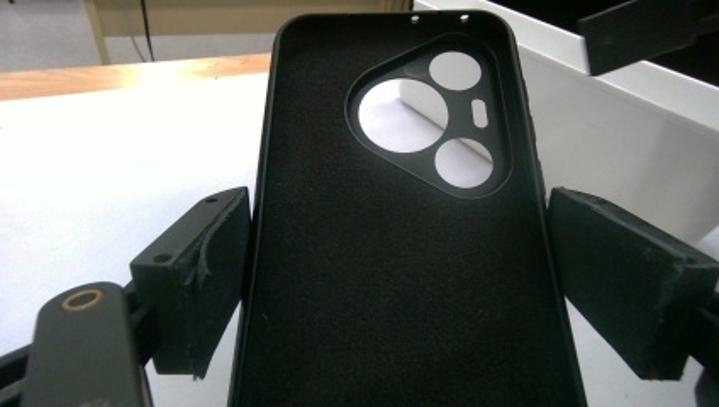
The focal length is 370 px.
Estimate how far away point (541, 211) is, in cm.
9.1
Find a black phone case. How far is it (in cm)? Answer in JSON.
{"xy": [406, 312], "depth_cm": 8.3}
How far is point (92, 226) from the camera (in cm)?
19.8
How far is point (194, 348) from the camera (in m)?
0.065
